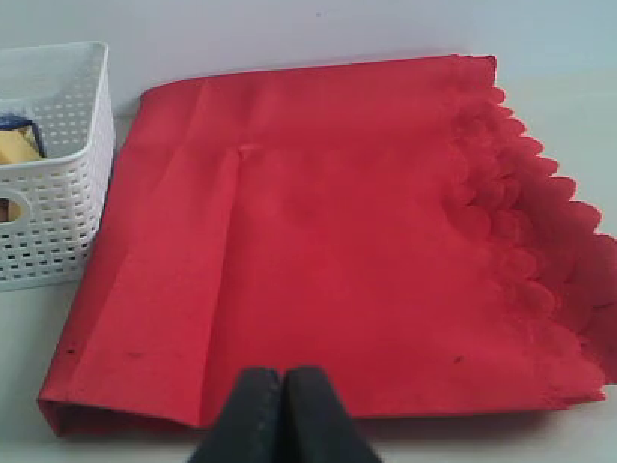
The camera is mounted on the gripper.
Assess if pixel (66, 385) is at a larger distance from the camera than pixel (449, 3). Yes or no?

No.

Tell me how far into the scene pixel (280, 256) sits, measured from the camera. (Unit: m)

Approx. 0.457 m.

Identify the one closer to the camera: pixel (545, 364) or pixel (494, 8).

Pixel (545, 364).

